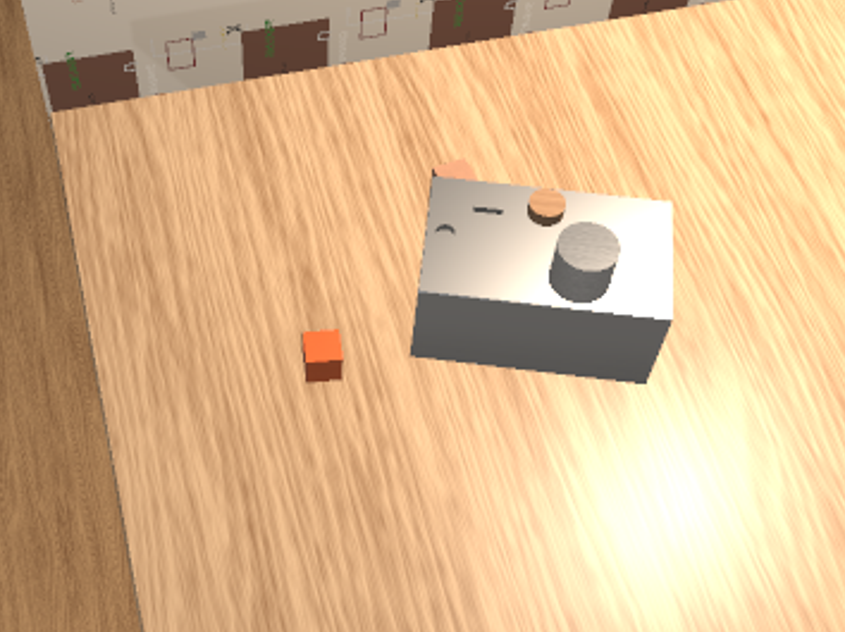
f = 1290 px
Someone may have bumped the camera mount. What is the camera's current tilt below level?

Approximately 53°

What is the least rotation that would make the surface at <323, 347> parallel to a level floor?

Approximately 1°

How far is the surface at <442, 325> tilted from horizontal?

Approximately 90°

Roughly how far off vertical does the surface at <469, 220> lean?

Approximately 88°

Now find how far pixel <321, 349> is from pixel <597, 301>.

Approximately 0.188 m

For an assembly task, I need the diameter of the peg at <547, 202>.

Approximately 0.025 m

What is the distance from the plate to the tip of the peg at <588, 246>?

Approximately 0.034 m

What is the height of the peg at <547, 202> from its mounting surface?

Approximately 0.010 m

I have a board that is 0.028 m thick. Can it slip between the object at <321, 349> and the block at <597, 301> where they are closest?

Yes

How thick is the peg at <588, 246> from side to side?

Approximately 0.040 m

